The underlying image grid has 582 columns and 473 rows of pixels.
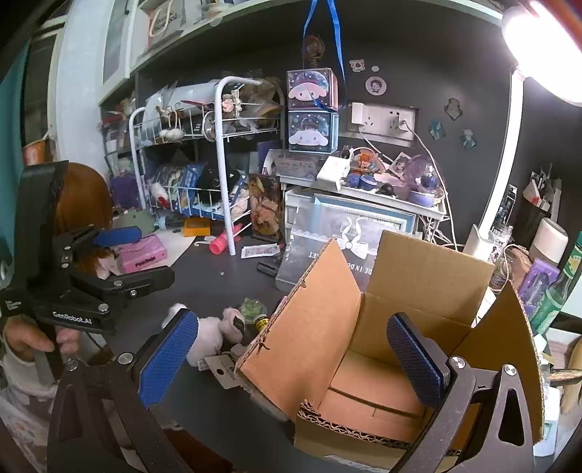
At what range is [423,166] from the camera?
1.019 ft

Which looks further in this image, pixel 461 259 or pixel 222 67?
pixel 222 67

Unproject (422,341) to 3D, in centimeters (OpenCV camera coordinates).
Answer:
(5.6, 4.0, 7.8)

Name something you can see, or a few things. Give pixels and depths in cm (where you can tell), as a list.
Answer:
- open cardboard box (418, 290): 21.0 cm
- white plush (207, 338): 25.0 cm
- green bottle (560, 290)

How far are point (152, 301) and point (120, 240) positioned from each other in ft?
0.66

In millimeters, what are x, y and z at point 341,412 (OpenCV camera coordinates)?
(57, 186, 198)

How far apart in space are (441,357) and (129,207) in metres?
0.79

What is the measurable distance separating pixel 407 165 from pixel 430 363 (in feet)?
1.21

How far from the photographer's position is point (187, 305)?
352mm

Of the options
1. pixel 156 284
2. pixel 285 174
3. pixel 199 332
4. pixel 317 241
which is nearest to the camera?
pixel 156 284

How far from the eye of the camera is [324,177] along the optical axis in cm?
37.8

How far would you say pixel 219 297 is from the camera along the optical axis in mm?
372

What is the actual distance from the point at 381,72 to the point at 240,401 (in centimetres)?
66.5

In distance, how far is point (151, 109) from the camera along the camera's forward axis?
16.16 inches

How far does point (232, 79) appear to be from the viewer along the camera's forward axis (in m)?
0.32

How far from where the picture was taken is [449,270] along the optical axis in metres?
0.19

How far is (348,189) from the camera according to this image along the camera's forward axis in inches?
15.24

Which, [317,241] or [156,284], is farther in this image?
[317,241]
